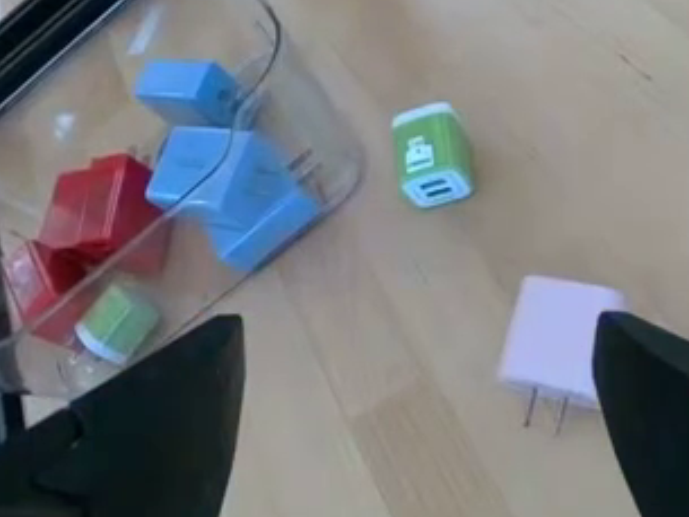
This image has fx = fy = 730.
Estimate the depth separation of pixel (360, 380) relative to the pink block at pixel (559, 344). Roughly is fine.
approximately 65 millimeters
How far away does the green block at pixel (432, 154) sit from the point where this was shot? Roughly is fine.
approximately 345 millimeters
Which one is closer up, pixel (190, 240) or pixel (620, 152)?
pixel (620, 152)
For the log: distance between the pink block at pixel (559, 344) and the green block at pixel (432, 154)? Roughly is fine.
approximately 109 millimeters
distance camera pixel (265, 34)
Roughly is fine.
approximately 487 millimeters
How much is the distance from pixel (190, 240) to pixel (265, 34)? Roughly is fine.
approximately 160 millimeters
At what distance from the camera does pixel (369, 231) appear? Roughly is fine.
approximately 384 millimeters
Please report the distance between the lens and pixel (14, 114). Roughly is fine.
approximately 601 millimeters
